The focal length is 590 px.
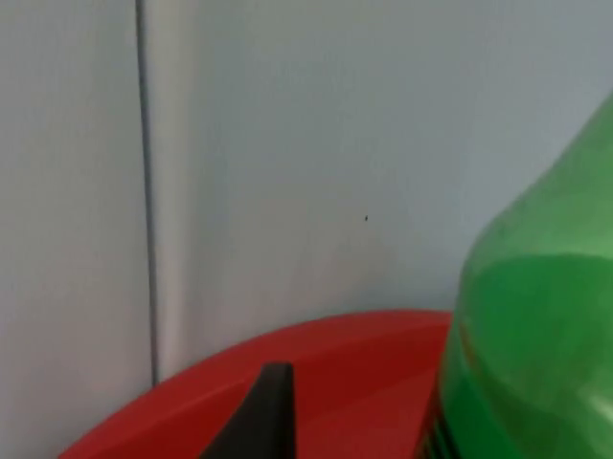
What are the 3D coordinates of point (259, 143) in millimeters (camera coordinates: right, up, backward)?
(-19, 36, -218)

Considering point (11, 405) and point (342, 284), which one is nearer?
point (11, 405)

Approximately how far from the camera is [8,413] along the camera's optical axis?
0.204 m

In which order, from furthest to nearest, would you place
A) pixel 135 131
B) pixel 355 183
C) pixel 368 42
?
pixel 355 183, pixel 368 42, pixel 135 131

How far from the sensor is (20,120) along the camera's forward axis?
0.162 meters

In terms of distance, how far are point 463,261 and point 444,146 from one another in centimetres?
9.7

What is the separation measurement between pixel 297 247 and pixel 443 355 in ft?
0.351

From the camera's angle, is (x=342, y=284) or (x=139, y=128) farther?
(x=342, y=284)

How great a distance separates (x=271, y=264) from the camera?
0.254 m

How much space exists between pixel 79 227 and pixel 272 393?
0.372 ft

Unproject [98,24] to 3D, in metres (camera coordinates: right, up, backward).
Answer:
(-0.058, 0.060, -0.163)

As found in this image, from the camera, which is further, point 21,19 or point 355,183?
point 355,183

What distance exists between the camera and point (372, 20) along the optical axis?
0.733 feet

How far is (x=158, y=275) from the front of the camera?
0.714 feet

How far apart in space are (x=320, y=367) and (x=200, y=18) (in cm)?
15.3

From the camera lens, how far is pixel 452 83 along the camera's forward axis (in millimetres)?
273

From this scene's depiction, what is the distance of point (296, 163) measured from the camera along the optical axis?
0.235 m

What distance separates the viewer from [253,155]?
219mm

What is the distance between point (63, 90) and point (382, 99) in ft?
0.428

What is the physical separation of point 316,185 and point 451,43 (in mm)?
87

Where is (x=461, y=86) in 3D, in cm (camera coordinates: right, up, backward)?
(7.1, 7.2, -27.8)

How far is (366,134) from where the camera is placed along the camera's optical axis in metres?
0.252

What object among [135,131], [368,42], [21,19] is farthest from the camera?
[368,42]
